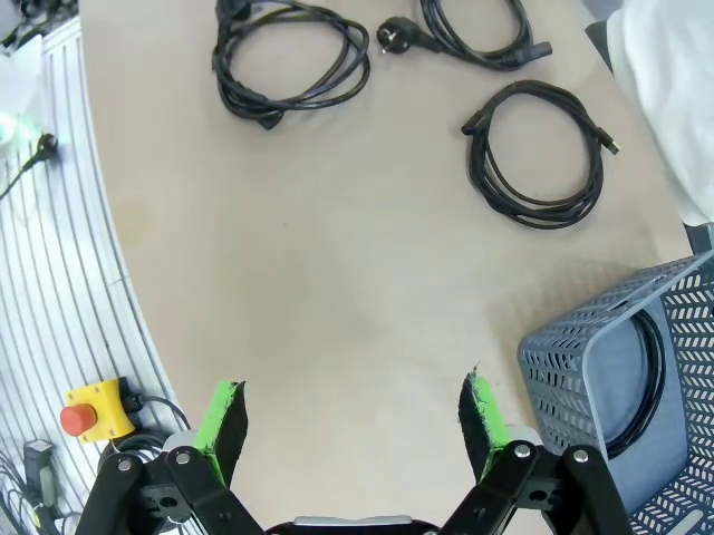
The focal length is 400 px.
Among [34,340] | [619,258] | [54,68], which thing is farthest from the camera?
[54,68]

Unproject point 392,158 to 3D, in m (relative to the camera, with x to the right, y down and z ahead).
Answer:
(0.032, -0.110, 0.364)

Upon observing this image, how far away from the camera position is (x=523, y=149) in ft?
1.23

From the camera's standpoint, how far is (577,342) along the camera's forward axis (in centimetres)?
25.4

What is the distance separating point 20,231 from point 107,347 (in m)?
0.25

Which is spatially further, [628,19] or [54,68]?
[54,68]

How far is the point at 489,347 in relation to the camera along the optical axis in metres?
0.36

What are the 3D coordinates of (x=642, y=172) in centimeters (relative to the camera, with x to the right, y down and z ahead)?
(33.8, -12.4, 38.4)

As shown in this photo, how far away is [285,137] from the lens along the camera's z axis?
1.180ft

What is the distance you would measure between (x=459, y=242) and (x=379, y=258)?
75 millimetres

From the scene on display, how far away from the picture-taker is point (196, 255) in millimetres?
346

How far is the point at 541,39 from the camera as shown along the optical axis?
390mm

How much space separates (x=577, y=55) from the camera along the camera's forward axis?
39.2 cm

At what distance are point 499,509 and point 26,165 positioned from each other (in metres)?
0.68

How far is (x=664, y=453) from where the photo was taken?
35.9 centimetres

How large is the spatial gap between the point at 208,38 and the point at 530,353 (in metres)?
0.46

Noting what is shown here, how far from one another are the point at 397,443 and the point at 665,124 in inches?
18.37

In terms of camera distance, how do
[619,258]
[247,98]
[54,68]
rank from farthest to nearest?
[54,68]
[619,258]
[247,98]

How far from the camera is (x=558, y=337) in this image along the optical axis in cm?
29.7

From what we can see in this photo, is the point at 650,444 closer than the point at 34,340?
Yes

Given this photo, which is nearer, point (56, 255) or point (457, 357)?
point (457, 357)

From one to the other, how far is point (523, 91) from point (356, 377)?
1.104ft

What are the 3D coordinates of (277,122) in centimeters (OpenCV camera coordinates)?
(-7.5, -14.4, 35.2)
